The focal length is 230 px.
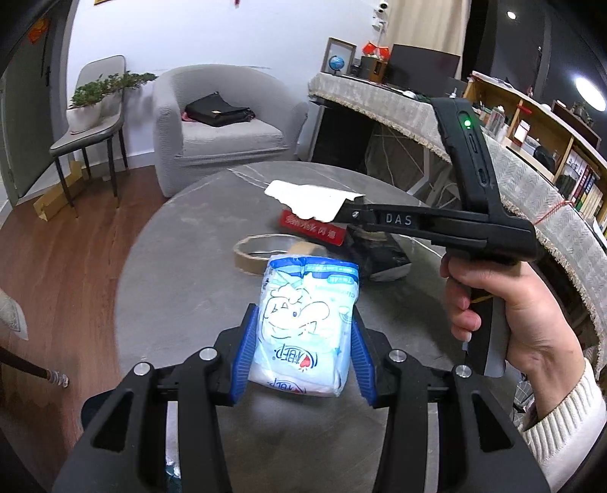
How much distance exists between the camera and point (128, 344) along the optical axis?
12.4 cm

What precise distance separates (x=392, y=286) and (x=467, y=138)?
0.518 feet

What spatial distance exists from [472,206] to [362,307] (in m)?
0.124

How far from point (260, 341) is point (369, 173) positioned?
173.3 centimetres

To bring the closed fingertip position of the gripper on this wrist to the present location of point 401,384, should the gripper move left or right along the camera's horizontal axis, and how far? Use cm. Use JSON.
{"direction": "right", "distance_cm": 3.1}

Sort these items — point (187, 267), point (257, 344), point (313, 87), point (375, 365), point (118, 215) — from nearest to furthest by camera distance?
point (375, 365) → point (257, 344) → point (187, 267) → point (118, 215) → point (313, 87)

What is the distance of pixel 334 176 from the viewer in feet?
1.237

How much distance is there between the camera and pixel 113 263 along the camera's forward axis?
2.323ft

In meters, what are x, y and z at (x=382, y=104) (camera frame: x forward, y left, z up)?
(0.933, -0.393, 0.723)

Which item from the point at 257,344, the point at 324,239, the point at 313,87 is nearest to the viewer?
the point at 257,344

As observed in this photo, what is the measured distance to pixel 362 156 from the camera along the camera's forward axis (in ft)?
5.439

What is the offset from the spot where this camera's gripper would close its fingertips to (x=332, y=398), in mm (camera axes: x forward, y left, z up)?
(4, -20, -65)

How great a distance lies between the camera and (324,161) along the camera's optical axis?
1589 mm

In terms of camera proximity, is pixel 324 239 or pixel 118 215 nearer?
pixel 324 239

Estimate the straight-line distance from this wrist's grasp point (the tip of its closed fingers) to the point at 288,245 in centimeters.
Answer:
9.6

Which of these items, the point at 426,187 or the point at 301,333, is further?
the point at 426,187

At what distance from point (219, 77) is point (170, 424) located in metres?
1.496

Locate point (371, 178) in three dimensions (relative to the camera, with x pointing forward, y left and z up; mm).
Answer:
(410, -129, 137)

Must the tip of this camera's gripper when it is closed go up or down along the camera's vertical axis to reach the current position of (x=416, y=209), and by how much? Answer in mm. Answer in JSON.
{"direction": "up", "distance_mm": 59}

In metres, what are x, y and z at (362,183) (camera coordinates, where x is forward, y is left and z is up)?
(0.384, -0.105, 0.118)

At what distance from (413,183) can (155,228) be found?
149.1cm

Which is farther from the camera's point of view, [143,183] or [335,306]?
[143,183]

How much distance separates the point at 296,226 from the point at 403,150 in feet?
4.824

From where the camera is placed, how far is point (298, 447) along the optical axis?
0.106 meters

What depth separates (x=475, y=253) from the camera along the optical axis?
0.118 metres

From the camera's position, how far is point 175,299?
0.162 m

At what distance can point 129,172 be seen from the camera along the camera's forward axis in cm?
117.6
